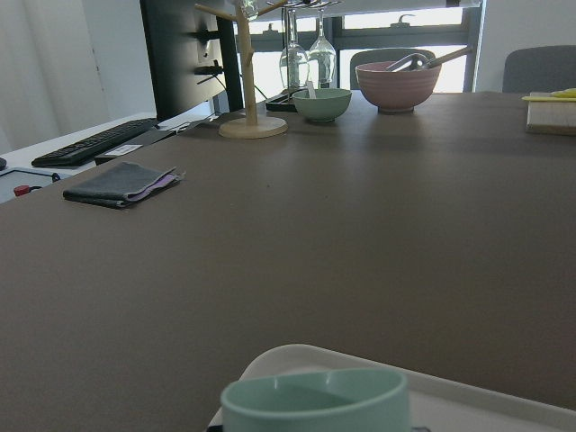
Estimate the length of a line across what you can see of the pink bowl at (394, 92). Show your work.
Actual span ≈ 16.2 cm
Opposite edges: (359, 84), (432, 91)
Apparent span = sqrt((432 - 359)^2 + (91 - 84)^2) = 73 px
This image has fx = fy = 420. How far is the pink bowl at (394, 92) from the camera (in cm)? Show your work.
Distance = focal length * actual span / apparent span = 420 * 16.2 / 73 = 93.2 cm
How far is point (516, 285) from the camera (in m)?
0.353
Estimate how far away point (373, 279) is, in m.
0.374
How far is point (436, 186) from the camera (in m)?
0.556
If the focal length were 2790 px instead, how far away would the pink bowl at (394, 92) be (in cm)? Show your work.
Distance = focal length * actual span / apparent span = 2790 * 16.2 / 73 = 619.2 cm
